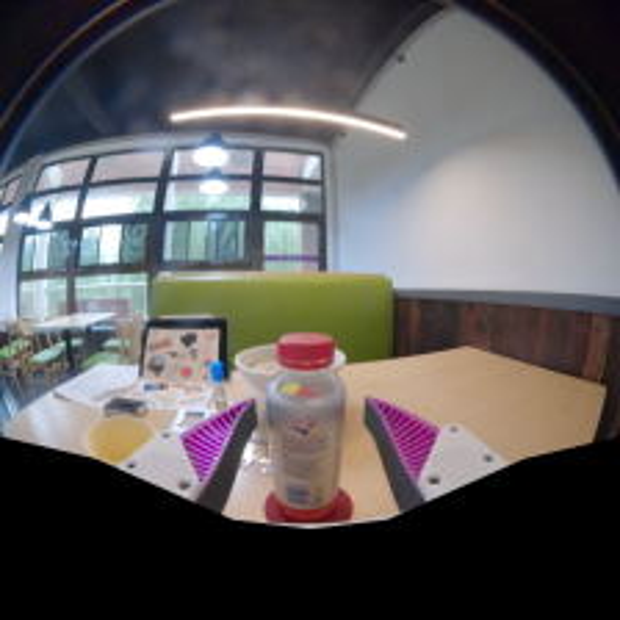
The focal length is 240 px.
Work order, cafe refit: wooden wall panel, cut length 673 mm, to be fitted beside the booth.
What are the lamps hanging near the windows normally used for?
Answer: They are used to light up the room.
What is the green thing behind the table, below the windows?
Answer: It is the padded back of a bench seat.
What's the camera's distance to the point near (256, 361) in centimetres?
Answer: 50 cm
distance camera the spot at (222, 148)
Use centimetres.
Answer: 165 cm
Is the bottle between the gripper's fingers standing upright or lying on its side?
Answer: It is standing upright.
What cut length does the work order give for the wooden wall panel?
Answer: The work order gives a cut length of 673 mm.
